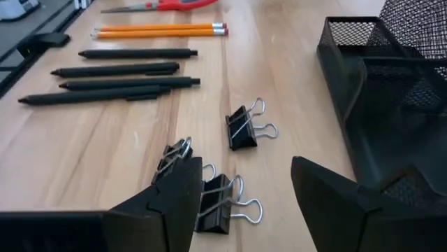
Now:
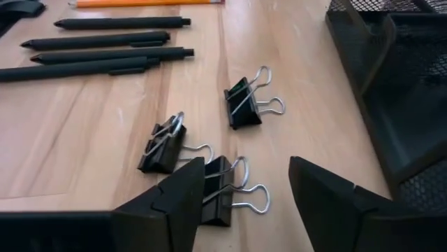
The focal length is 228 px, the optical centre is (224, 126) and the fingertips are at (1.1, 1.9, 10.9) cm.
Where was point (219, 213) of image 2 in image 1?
[219, 222]
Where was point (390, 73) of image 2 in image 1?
[368, 104]
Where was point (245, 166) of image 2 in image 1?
[242, 183]
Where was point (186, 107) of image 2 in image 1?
[193, 130]
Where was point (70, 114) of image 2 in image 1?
[93, 135]
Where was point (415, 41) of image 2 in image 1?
[387, 78]
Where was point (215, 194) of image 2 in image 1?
[215, 206]
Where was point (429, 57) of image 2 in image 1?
[400, 90]
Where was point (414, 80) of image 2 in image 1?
[391, 108]
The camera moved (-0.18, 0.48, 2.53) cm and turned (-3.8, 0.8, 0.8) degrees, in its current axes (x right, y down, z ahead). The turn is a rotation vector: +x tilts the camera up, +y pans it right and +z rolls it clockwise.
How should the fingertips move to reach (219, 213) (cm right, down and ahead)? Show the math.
In image 1: (219, 222)
Lens distortion: small
Corrected for the turn = (219, 222) rotated by (3.8, -0.8, -0.8) degrees = (217, 205)
Disparity in y = 205 - 213 = -8 px, too small to triangulate
Depth ≈ 11.1 cm
Right of the camera = (x - centre x) · depth / focal length = (219 - 224) · 11.1 / 228 = -0.2 cm
Down from the camera = (y - centre y) · depth / focal length = (213 - 126) · 11.1 / 228 = 4.2 cm
Offset = (right, down, depth) - fingertips = (-0.2, 4.2, 11.1) - (1.1, 1.9, 10.9) = (-1.3, 2.3, 0.2) cm
If I closed now, would that point be between the fingertips? no
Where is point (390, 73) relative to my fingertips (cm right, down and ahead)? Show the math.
In image 1: (368, 104)
Lens distortion: small
Corrected for the turn = (368, 104) rotated by (3.8, -0.8, -0.8) degrees = (364, 87)
Disparity in x = 364 - 390 = -26 px
Pixels from centre = 364 - 224 = 140 px
Depth = (focal length · move right - pixels from centre · move ahead) / disparity = (228 · (-0.18) - 140 · 2.53) / (-26) = (-41.04 - 354.2) / (-26) = -395.24 / (-26) = 15.2 cm
Right of the camera = (x - centre x) · depth / focal length = (390 - 224) · 15.2 / 228 = 11.1 cm
Down from the camera = (y - centre y) · depth / focal length = (73 - 126) · 15.2 / 228 = -3.5 cm
Offset = (right, down, depth) - fingertips = (11.1, -3.5, 15.2) - (1.1, 1.9, 10.9) = (10.0, -5.4, 4.3) cm
If I closed now, would that point be between the fingertips? no
